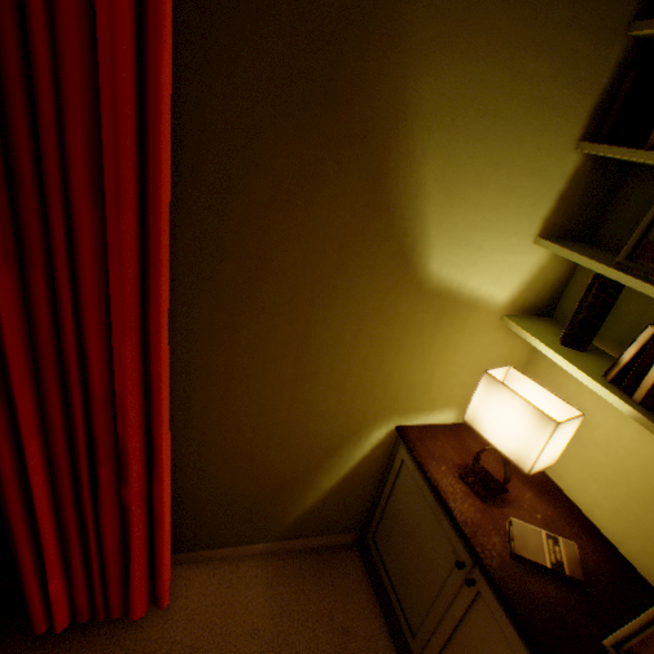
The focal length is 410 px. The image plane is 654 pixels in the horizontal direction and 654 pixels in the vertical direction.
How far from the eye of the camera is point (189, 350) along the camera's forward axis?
1.31 m

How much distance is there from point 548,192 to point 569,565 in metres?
1.18

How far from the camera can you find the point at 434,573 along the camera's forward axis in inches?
58.5

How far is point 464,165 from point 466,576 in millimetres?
1290

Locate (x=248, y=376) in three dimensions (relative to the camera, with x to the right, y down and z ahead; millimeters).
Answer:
(-275, 173, 1418)

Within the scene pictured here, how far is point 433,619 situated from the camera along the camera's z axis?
57.7 inches

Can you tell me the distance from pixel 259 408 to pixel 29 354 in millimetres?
739

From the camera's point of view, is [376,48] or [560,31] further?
[560,31]

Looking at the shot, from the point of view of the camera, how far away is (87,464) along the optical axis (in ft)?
3.77

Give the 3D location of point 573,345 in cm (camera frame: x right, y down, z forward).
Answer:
(83, 6, 142)

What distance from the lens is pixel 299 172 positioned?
1151 mm

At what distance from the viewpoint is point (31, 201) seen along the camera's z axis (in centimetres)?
84

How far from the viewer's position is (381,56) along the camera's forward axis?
108 centimetres

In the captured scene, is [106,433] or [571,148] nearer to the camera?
[106,433]

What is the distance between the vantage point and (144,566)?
4.59 feet

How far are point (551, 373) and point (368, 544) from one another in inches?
45.4

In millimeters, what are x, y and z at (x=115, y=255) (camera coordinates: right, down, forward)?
(-476, -158, 926)

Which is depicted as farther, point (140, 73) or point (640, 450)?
point (640, 450)

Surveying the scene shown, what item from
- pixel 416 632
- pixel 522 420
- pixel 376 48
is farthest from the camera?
pixel 416 632

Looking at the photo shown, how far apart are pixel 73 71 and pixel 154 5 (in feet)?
0.63

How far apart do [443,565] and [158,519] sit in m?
0.99

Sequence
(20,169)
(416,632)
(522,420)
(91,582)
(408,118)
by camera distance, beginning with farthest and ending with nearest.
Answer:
(416,632) → (91,582) → (522,420) → (408,118) → (20,169)

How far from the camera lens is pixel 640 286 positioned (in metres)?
1.14
